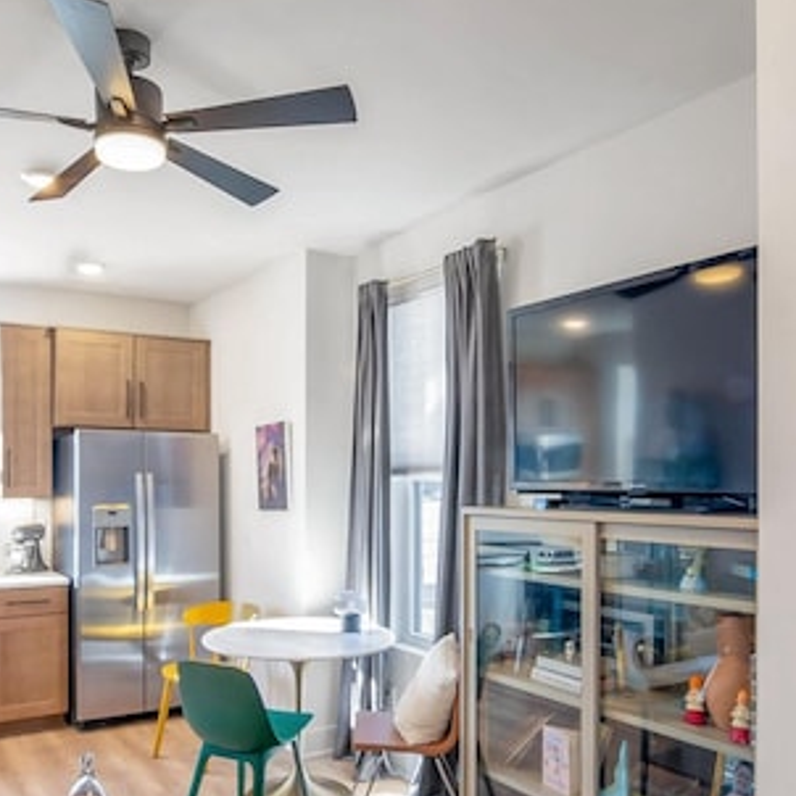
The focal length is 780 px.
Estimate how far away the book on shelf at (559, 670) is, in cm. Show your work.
Endpoints: (532, 667), (581, 673)
Physical size ≈ 16.8 cm
Apparent size = √((581 - 532)² + (673 - 667)²) = 49 px
Distance = focal length · physical size / apparent size = 780 · 16.8 / 49 = 267.4 cm
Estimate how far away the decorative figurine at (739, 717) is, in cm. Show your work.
Endpoints: (741, 689), (741, 745)
Physical size ≈ 14.2 cm
Apparent size = 745 - 689 = 56 px
Distance = focal length · physical size / apparent size = 780 · 14.2 / 56 = 197.8 cm
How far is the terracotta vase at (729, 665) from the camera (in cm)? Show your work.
Endpoints: (730, 613), (725, 732)
Physical size ≈ 31.9 cm
Apparent size = √((730 - 725)² + (732 - 613)²) = 119 px
Distance = focal length · physical size / apparent size = 780 · 31.9 / 119 = 209.1 cm
